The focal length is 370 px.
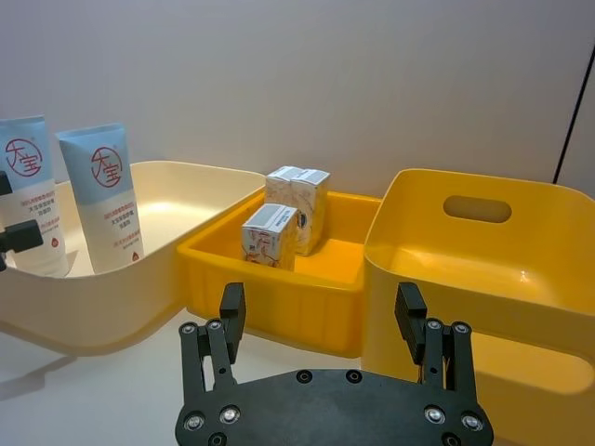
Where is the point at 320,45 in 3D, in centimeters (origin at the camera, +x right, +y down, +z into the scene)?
(2.8, -23.2, 47.4)

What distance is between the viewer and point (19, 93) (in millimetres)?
698

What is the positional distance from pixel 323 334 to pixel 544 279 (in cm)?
30.1

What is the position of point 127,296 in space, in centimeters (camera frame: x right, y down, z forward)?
(-14.4, 6.2, 30.5)

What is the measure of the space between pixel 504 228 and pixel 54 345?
0.505 m

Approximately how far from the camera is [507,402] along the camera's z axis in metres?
0.233

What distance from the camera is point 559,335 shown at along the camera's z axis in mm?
202

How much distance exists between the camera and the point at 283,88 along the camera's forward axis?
0.513 meters

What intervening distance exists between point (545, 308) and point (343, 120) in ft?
1.184

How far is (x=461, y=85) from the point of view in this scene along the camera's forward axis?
0.433m

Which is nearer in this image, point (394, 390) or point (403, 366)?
point (394, 390)

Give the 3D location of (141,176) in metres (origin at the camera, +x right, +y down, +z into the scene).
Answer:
(-0.265, -0.079, 0.613)

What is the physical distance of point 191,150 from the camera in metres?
0.606

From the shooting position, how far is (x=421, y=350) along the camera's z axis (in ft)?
0.473

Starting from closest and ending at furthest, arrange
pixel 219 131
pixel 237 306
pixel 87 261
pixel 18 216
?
pixel 237 306, pixel 18 216, pixel 87 261, pixel 219 131

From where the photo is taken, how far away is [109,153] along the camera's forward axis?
342 mm

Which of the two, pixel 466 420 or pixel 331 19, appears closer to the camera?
pixel 466 420

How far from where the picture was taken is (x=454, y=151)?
461 mm

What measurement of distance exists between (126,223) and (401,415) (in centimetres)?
32.9

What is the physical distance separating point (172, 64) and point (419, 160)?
0.399 m

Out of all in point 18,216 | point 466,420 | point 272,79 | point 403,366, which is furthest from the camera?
point 272,79

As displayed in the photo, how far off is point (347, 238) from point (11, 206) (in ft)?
1.293

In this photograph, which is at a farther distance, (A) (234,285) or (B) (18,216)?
(B) (18,216)
